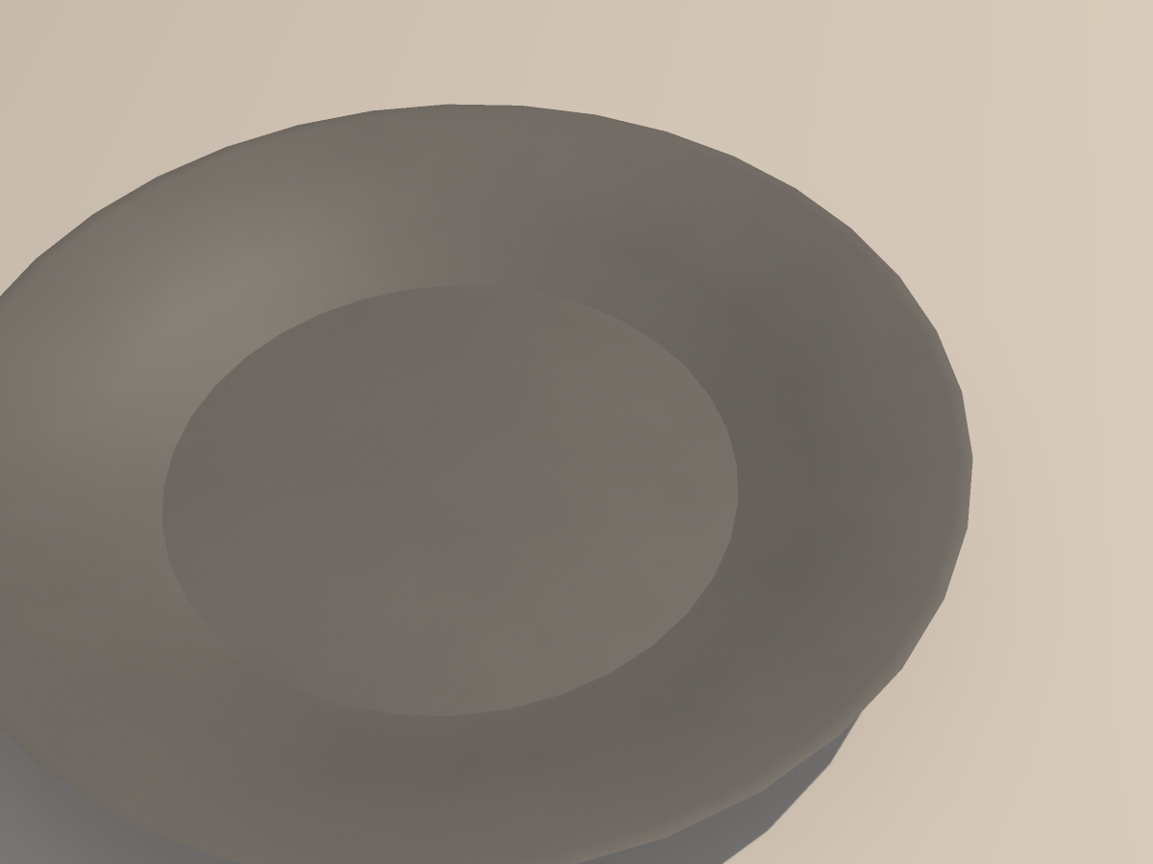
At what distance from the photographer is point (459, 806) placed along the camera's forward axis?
0.999 feet

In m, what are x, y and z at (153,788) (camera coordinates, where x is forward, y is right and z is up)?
(0.301, -0.075, -0.063)

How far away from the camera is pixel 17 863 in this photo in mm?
315

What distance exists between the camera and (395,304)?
1.355 feet

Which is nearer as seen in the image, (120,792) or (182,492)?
(120,792)

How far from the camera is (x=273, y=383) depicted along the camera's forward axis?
0.395 metres

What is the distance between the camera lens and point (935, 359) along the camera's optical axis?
0.370 m

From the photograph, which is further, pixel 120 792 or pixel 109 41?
pixel 109 41

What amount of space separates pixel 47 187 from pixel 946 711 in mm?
270

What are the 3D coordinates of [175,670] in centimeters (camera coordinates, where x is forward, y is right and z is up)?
(33.4, -7.8, -4.7)

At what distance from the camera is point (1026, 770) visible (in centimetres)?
32.7

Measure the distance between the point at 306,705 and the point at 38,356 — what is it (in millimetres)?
109

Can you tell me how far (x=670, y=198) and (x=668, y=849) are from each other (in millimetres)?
169

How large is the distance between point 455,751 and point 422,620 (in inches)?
1.38

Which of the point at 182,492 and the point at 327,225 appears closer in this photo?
the point at 182,492

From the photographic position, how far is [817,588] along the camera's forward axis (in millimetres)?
341

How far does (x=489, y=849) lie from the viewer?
29.1 centimetres
